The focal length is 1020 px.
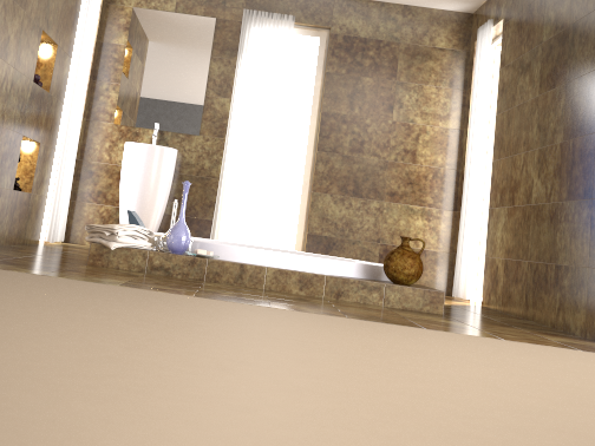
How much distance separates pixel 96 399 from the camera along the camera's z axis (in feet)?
5.82

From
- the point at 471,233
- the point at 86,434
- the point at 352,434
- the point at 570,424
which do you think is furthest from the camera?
the point at 471,233

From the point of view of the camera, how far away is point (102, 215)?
9.04 metres

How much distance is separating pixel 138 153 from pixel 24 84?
2267mm

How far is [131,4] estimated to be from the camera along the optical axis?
29.8 ft

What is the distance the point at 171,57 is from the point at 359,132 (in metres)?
1.81

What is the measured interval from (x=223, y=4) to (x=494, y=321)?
4.34 m

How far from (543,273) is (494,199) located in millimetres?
1473

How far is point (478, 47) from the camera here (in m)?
8.65

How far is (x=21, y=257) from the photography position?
5639mm

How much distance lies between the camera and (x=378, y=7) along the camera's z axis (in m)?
9.19

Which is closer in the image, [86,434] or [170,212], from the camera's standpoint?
[86,434]

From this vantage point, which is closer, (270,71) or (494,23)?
(494,23)

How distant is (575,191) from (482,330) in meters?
1.33

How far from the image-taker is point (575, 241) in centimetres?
590

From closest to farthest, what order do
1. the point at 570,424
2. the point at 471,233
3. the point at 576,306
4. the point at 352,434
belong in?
1. the point at 352,434
2. the point at 570,424
3. the point at 576,306
4. the point at 471,233

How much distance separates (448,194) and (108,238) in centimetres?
412

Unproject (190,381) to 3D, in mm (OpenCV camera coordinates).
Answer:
(-212, 303, 2124)

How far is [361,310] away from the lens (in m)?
5.24

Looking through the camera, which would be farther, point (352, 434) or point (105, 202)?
point (105, 202)

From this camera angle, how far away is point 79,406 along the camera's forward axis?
169cm

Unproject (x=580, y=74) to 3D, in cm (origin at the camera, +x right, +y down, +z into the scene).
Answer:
(165, -86, 600)

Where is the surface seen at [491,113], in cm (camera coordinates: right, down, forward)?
(169, -94, 897)
